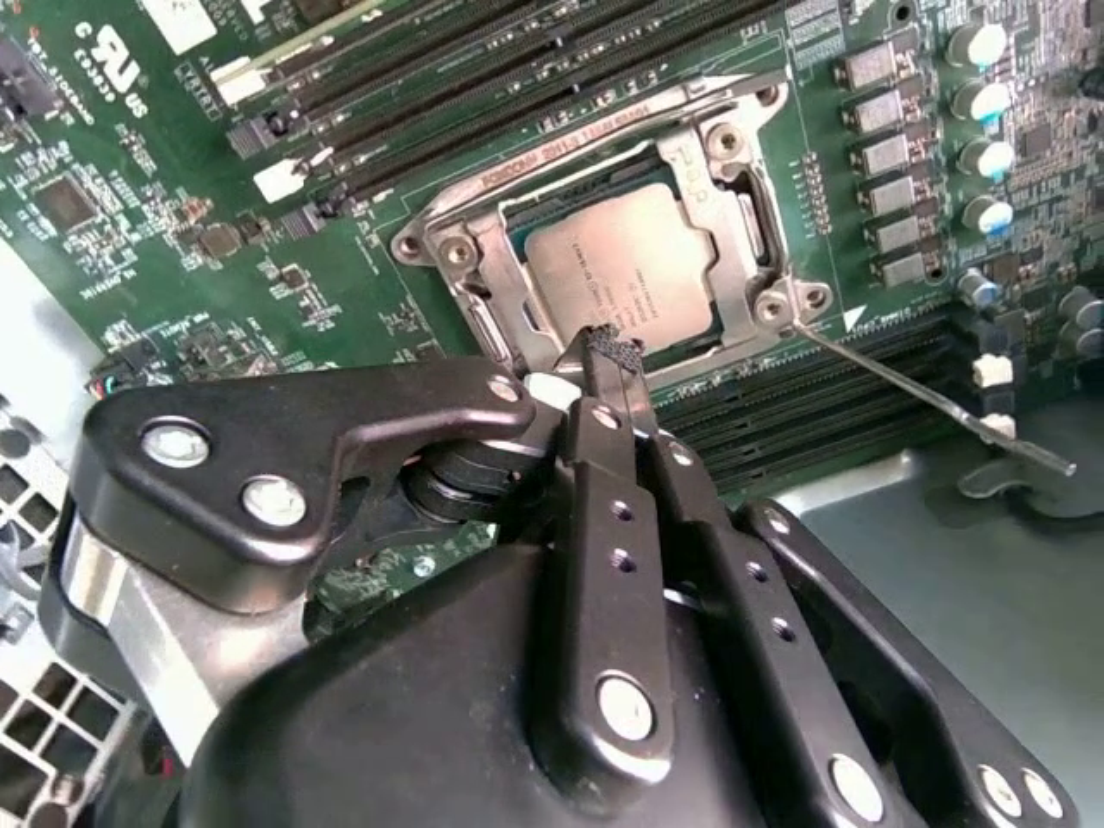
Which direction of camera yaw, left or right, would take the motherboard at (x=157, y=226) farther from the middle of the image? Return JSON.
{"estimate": "right"}
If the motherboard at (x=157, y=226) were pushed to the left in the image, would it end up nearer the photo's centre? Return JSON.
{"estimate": "no"}
